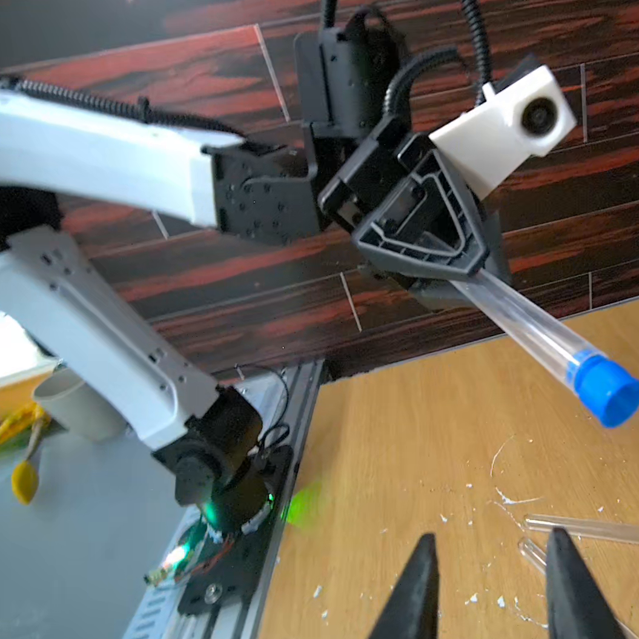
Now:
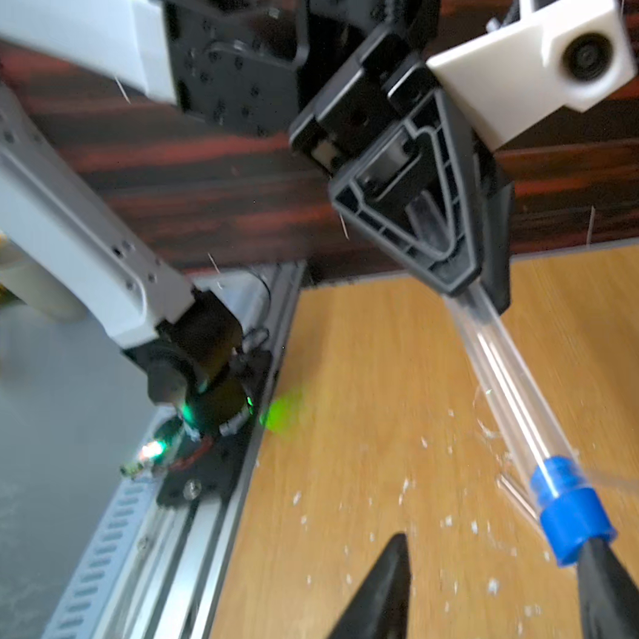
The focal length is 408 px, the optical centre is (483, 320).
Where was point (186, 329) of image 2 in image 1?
[212, 422]
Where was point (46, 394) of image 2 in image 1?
[80, 514]
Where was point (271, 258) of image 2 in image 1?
[291, 359]
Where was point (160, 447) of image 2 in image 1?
[184, 552]
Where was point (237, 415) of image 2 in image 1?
[258, 512]
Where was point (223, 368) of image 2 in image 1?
[246, 461]
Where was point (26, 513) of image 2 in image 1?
[51, 638]
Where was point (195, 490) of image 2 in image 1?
[216, 593]
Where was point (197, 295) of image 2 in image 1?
[222, 391]
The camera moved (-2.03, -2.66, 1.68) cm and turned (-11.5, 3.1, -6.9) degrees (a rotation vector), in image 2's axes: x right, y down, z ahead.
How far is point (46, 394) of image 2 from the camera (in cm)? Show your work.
Same point in image 1: (80, 514)
Lens distortion: small, but non-square pixels can throw off triangulation
Estimated depth: about 53.3 cm
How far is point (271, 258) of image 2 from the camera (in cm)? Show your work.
Same point in image 1: (291, 359)
Lens distortion: small
With the camera's turn undone = (291, 359) rotated by (11.5, -3.1, 6.9) degrees = (263, 251)
Parallax in x = 263 - 271 = -8 px, too small to triangulate
Estimated depth: about 73.9 cm
